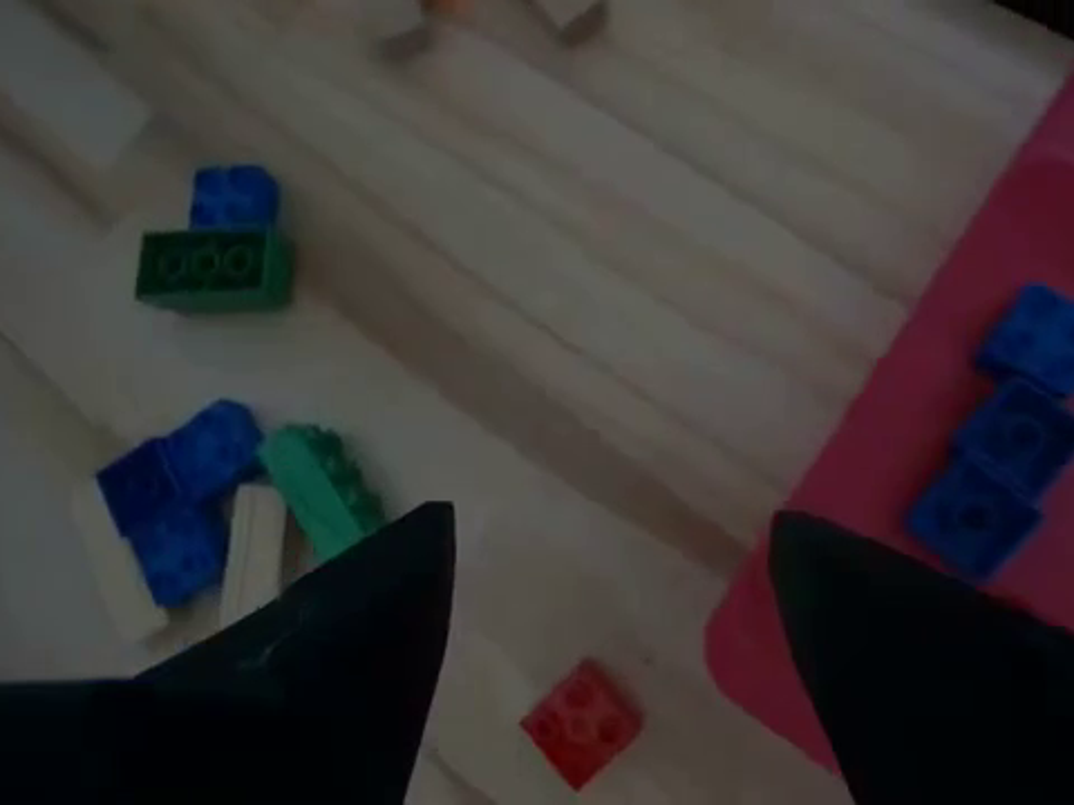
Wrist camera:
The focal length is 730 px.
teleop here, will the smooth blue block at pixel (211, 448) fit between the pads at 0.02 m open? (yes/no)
no
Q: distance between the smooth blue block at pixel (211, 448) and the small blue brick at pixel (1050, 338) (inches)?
12.8 in
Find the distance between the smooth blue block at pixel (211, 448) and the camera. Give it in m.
0.305 m
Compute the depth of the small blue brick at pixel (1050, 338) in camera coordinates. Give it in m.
0.256 m
